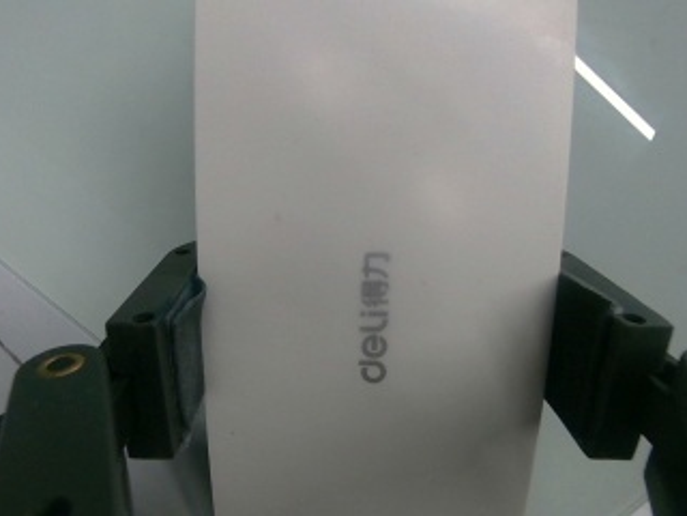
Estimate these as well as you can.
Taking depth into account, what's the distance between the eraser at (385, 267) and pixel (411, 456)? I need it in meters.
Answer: 0.037 m
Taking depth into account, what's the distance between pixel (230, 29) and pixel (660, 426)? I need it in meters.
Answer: 0.091 m
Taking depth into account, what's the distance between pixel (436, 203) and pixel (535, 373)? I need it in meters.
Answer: 0.037 m
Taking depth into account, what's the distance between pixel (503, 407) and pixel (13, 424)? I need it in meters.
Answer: 0.078 m
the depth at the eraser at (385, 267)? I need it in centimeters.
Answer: 8.3 cm
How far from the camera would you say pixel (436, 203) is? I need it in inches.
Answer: 3.2 in
